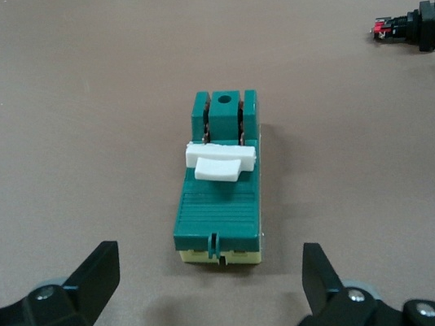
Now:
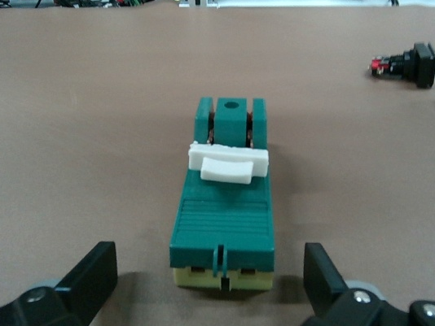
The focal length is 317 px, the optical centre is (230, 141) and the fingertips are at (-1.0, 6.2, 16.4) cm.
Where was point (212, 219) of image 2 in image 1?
[207, 210]
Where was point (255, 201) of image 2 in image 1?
[244, 192]
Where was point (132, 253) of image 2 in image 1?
[146, 235]
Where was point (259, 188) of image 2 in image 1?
[249, 179]
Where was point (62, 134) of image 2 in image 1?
[79, 125]
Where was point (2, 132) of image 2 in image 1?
[27, 126]
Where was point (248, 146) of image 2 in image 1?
[239, 141]
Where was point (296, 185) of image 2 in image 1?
[288, 166]
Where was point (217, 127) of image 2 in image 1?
[212, 122]
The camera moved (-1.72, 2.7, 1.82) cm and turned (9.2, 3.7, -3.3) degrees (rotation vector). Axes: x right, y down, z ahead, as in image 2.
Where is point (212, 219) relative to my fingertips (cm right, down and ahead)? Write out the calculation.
Same point in image 1: (207, 210)
Lens distortion: small
Without the rotation = (207, 210) rotated by (-9.2, -3.7, 3.3) degrees = (179, 264)
Parallax in y = 264 - 219 = 45 px
Pixels from centre = 264 - 141 = 123 px
Depth = (focal length · move down - pixels from centre · move ahead) / parallax = (317 · 2.7 - 123 · 1.82) / 45 = (855.9 - 223.86) / 45 = 632.04 / 45 = 14.0 cm
Right of the camera = (x - centre x) · depth / focal length = (212 - 230) · 14.0 / 317 = -0.8 cm
Down from the camera = (y - centre y) · depth / focal length = (219 - 141) · 14.0 / 317 = 3.4 cm
Offset = (right, down, depth) - fingertips = (-0.8, 3.4, 14.0) - (-1.0, 6.2, 16.4) = (0.2, -2.8, -2.4) cm
If I closed now, would that point be between the fingertips? no
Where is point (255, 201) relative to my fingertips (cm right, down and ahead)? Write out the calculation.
Same point in image 1: (244, 192)
Lens distortion: small
Without the rotation = (244, 192) rotated by (-9.2, -3.7, 3.3) degrees = (219, 246)
Parallax in y = 246 - 201 = 45 px
Pixels from centre = 246 - 141 = 105 px
Depth = (focal length · move down - pixels from centre · move ahead) / parallax = (317 · 2.7 - 105 · 1.82) / 45 = (855.9 - 191.1) / 45 = 664.8 / 45 = 14.8 cm
Right of the camera = (x - centre x) · depth / focal length = (255 - 230) · 14.8 / 317 = 1.2 cm
Down from the camera = (y - centre y) · depth / focal length = (201 - 141) · 14.8 / 317 = 2.8 cm
Offset = (right, down, depth) - fingertips = (1.2, 2.8, 14.8) - (-1.0, 6.2, 16.4) = (2.2, -3.4, -1.6) cm
If I closed now, would that point be between the fingertips? no
